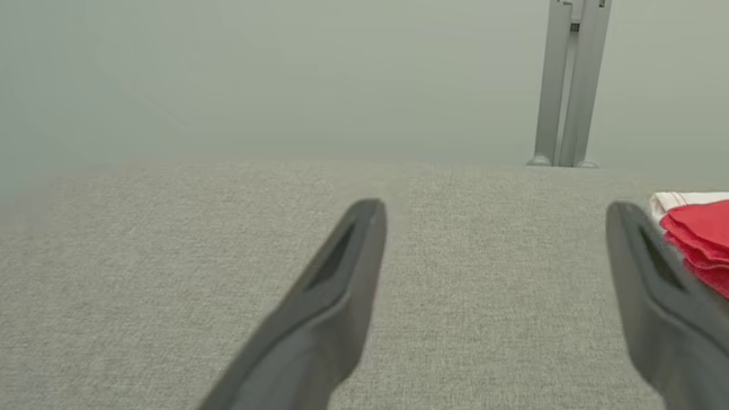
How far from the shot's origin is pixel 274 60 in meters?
0.798

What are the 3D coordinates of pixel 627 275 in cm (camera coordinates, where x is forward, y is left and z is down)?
(8.9, -4.5, 1.2)

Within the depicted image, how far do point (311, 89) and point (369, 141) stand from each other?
110mm

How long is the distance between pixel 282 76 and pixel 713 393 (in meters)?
0.788

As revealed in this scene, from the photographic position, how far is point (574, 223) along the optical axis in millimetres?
378

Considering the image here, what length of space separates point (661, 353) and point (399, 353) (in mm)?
216

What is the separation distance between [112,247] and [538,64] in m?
0.577

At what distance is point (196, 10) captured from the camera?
0.781 m

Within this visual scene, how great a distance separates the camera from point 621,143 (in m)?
0.766

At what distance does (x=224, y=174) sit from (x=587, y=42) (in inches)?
19.99

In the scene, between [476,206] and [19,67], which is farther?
[19,67]

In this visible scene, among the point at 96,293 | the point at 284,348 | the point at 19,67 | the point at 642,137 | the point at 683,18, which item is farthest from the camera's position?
the point at 19,67

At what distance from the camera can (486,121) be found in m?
0.793

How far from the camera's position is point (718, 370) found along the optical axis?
2.58 inches

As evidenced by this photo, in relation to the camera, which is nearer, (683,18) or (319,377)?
(319,377)

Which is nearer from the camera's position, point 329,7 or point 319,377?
point 319,377

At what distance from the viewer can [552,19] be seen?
0.707m

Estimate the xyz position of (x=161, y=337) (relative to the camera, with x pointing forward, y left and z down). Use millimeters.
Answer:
(313, 103, 69)

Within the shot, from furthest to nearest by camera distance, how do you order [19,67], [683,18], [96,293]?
[19,67]
[683,18]
[96,293]

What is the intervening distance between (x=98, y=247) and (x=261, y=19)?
46.6cm

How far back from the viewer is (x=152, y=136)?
0.885 meters

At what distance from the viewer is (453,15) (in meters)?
0.728

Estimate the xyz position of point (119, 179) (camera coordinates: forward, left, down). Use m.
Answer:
(0.503, 0.199, -0.022)
